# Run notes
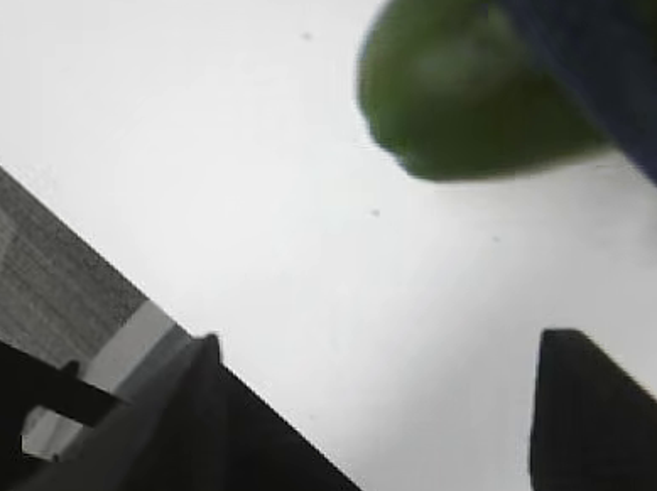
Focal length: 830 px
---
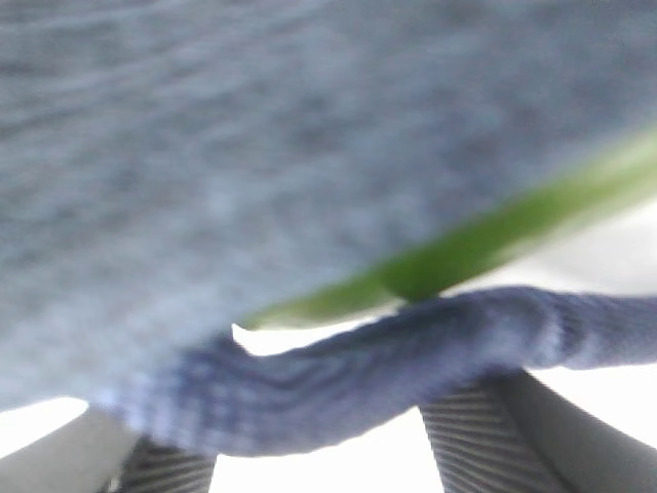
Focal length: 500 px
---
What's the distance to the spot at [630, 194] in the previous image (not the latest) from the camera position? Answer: The camera is 16.1 centimetres from the spot at [630, 194] in the previous image (not the latest).
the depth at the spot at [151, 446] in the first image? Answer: 8.9 centimetres, roughly.
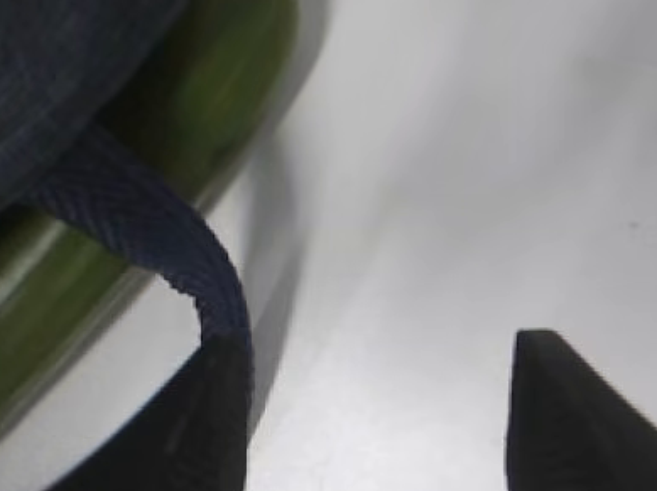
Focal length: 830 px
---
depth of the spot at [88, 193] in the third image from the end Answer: Around 23.7 centimetres.
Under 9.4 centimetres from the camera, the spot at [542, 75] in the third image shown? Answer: Nope
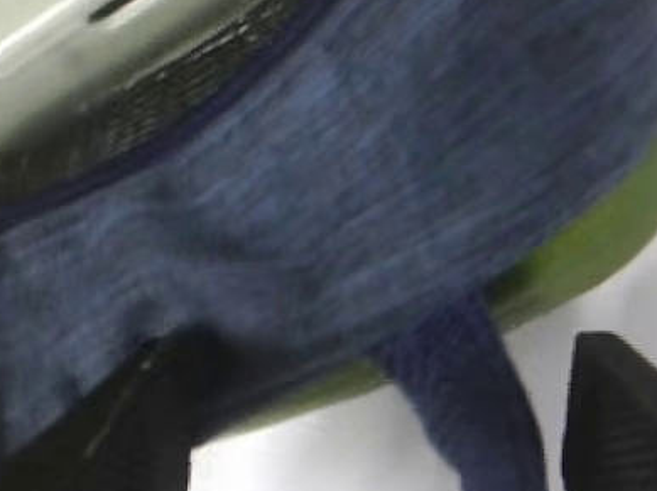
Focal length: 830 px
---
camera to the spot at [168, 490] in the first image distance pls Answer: The camera is 9.5 centimetres from the spot at [168, 490] in the first image.
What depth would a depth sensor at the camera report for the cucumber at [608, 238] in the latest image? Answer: 15.0 centimetres or so.
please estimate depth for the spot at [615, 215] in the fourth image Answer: The depth is 14.8 centimetres.
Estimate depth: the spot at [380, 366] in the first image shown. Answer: Roughly 20.9 centimetres.
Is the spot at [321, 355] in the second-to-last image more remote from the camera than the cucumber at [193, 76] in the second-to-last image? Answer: Yep
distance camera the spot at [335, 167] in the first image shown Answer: Its depth is about 19.4 centimetres.
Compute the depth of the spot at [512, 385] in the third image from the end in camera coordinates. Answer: 8.2 centimetres.
